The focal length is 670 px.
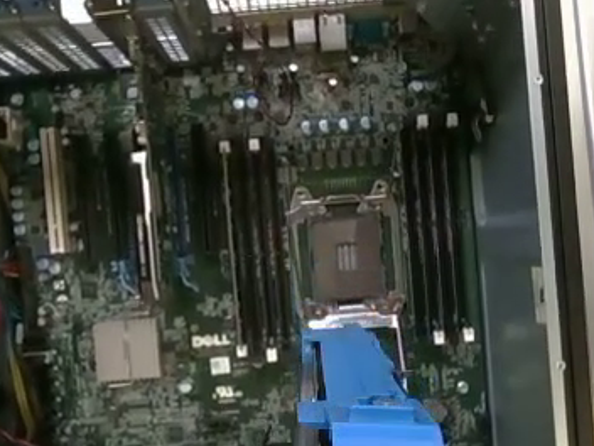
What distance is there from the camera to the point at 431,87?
46.9cm

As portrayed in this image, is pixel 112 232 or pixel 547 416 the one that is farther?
pixel 112 232

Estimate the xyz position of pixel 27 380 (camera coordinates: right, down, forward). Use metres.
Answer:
(-0.166, 0.097, 0.405)

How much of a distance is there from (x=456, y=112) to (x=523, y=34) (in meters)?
0.140

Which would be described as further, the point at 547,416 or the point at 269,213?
the point at 269,213

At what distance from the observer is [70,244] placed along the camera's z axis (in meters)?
0.466

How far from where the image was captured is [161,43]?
16.85 inches

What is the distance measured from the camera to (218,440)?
46.7 centimetres

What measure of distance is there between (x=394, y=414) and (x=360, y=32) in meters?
0.387

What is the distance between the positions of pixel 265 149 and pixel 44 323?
197mm

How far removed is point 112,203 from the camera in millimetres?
471

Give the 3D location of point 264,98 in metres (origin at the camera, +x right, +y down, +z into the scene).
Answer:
(-0.023, -0.086, 0.472)

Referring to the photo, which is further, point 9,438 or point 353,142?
point 353,142

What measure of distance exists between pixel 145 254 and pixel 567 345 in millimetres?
240

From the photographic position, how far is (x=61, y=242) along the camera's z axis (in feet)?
1.508

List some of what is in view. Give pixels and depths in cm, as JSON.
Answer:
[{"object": "motherboard", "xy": [250, 279], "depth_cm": 46.7}]

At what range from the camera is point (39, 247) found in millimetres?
467

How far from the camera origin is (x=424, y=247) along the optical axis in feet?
1.542
